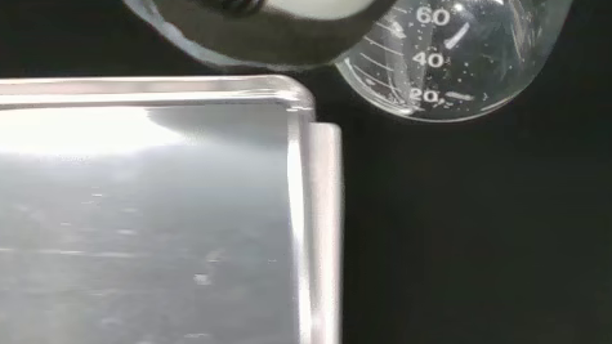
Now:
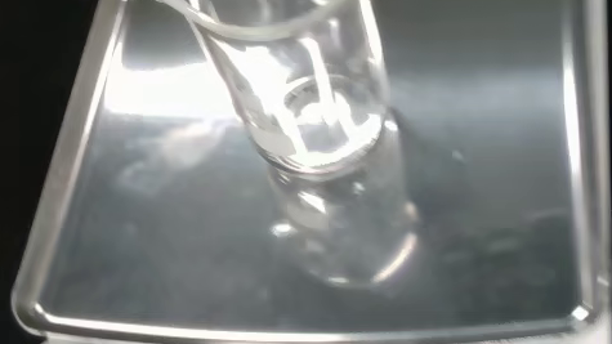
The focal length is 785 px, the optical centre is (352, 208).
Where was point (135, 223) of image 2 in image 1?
out of view
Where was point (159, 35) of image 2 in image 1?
out of view
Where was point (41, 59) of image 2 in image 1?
out of view
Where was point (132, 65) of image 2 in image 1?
out of view
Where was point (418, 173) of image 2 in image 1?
[168, 297]
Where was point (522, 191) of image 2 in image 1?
[260, 315]
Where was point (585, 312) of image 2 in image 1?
out of view
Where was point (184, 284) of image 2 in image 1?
out of view
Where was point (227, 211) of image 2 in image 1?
out of view
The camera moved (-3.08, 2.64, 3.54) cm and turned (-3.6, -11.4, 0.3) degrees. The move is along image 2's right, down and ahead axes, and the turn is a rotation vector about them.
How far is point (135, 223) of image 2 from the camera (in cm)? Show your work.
In image 1: out of view, so can't triangulate
Estimated depth ≈ 26.9 cm
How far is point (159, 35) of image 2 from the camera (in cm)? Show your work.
In image 1: out of view, so can't triangulate
Estimated depth ≈ 30.8 cm
